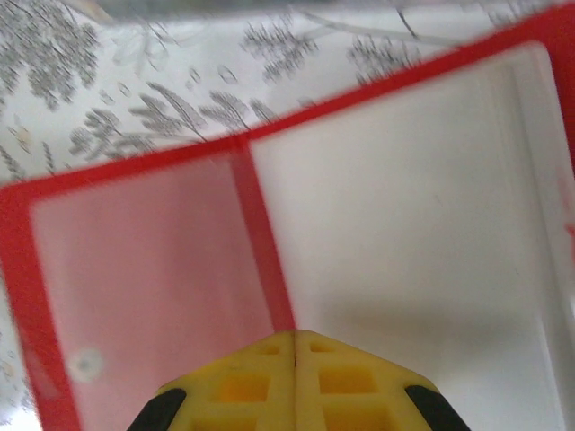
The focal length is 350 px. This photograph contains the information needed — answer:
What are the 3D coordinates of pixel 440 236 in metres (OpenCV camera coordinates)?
(0.039, 0.005, 0.090)

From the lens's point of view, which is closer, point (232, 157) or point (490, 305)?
point (490, 305)

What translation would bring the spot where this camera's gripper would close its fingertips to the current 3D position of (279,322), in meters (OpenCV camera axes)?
(-0.004, -0.001, 0.019)

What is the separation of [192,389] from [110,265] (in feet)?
0.161

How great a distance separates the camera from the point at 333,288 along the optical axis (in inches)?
4.14

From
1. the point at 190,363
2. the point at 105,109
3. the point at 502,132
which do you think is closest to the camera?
the point at 502,132

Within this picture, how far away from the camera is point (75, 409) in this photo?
0.303 ft

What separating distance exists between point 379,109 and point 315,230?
0.125 ft

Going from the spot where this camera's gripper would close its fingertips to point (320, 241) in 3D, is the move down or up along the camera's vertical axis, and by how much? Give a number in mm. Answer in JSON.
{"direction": "up", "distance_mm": 28}

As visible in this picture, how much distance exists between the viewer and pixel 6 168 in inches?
6.93

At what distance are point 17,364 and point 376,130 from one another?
0.239 meters

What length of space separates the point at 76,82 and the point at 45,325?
10.1 centimetres

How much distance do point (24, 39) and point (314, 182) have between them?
0.496ft

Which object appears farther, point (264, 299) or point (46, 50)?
point (46, 50)

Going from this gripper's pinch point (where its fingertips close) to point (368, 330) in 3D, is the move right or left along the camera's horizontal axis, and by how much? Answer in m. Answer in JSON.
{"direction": "right", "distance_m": 0.022}

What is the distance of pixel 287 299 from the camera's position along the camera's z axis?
11.3 cm

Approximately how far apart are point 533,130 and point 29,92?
0.195m

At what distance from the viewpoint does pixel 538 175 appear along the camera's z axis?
7.9cm

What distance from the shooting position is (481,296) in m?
0.088

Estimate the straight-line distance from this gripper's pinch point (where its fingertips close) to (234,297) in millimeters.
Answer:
26

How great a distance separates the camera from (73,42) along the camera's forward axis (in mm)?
140

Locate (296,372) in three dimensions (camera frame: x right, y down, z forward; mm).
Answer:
(1, 31, 69)

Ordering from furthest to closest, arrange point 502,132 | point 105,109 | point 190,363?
point 105,109 → point 190,363 → point 502,132

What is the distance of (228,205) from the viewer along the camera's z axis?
109 mm

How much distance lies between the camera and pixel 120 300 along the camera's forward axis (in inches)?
3.81

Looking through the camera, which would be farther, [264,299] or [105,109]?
[105,109]

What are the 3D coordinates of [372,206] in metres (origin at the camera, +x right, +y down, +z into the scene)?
(0.022, -0.002, 0.096)
